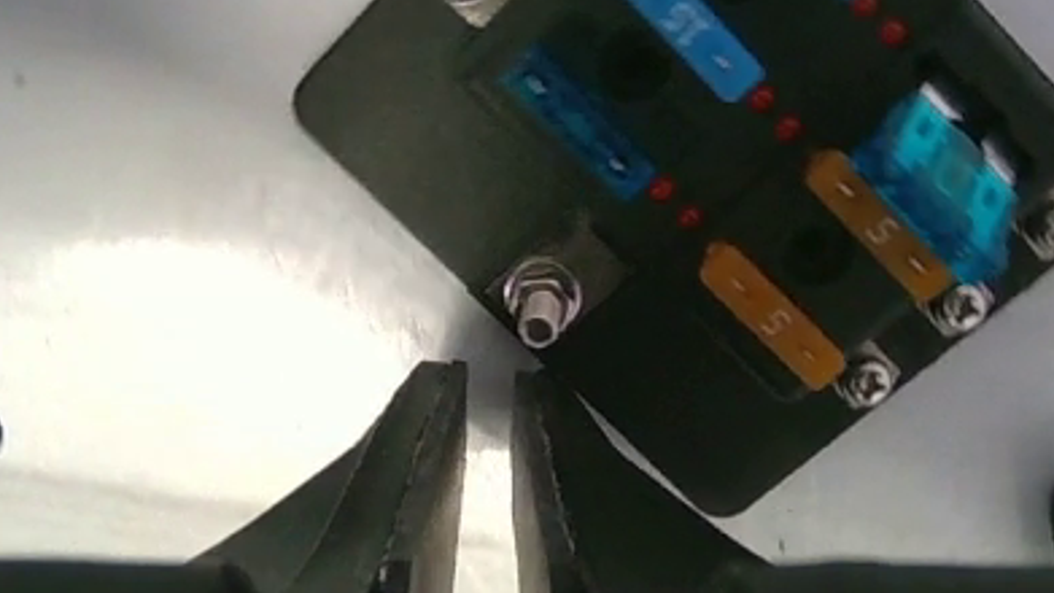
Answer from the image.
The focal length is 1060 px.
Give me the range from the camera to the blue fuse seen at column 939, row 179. About 12 cm from the camera.
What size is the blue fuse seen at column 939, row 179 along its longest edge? It measures roughly 2 cm.
